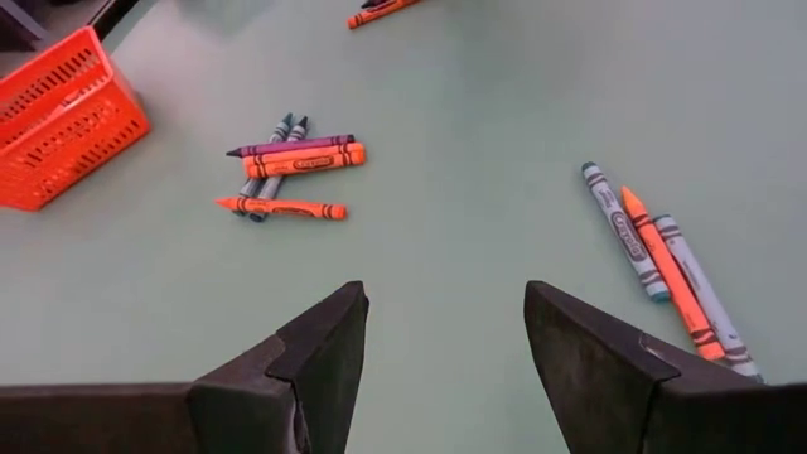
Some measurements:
- relative to the orange bin near 73,119, is the orange-red crayon near 247,203 down or up in the photo
- down
- In the camera image, which side of the orange bin near 73,119 is the gripper on: left or right?
- right
- Is the orange crayon near 325,162 inside the sphere of radius 40 centimeters centered on the gripper fingertips?
- yes
- From the gripper, is the purple crayon near 254,150 toward the left or right edge of the image?
- left
- Which sideways direction should the gripper take to line up with the orange-red crayon near 247,203?
- left
